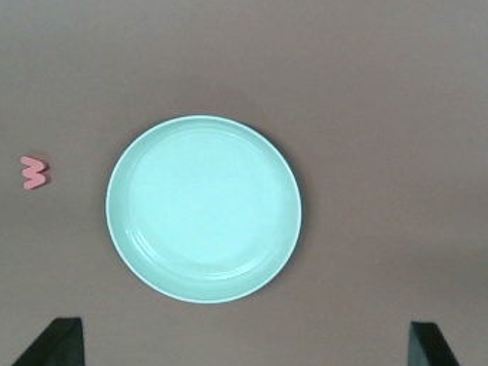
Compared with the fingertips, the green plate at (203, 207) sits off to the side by 7 centimeters to the left.
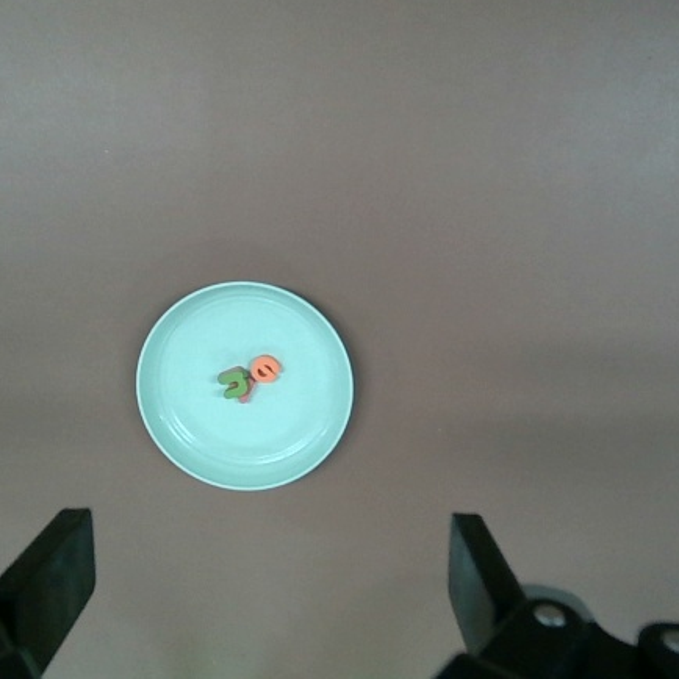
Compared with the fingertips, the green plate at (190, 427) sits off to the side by 11 centimeters to the left.
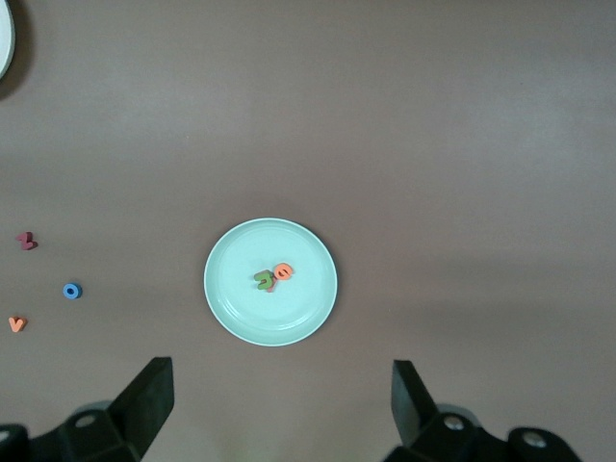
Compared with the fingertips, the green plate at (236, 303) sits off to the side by 10 centimeters to the left.
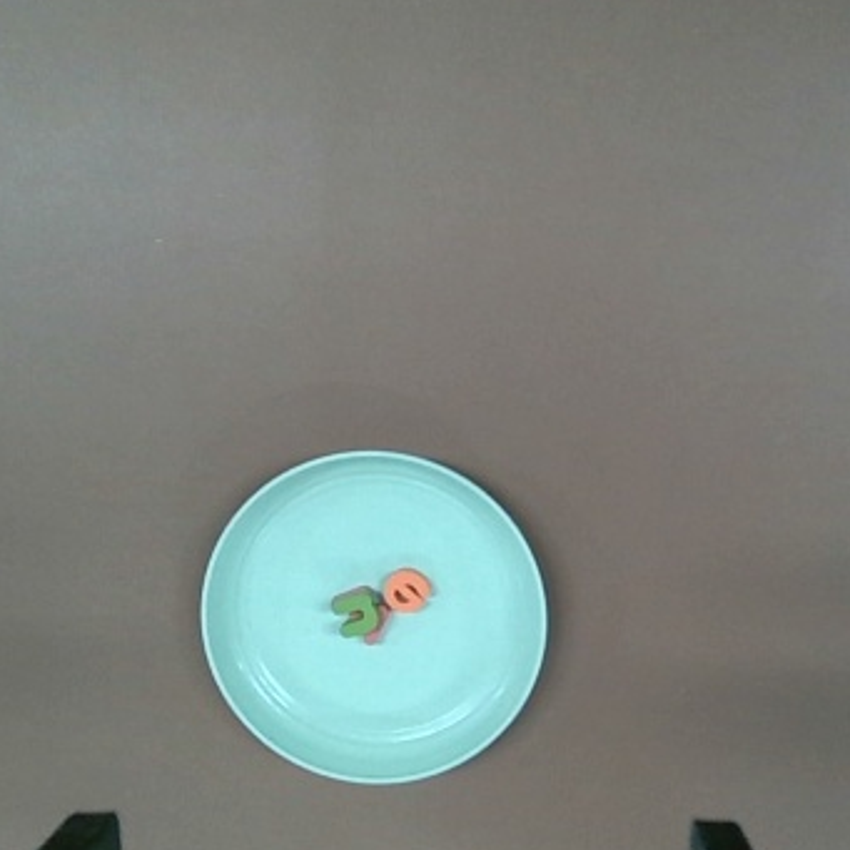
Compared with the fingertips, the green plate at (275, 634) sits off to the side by 11 centimeters to the left.
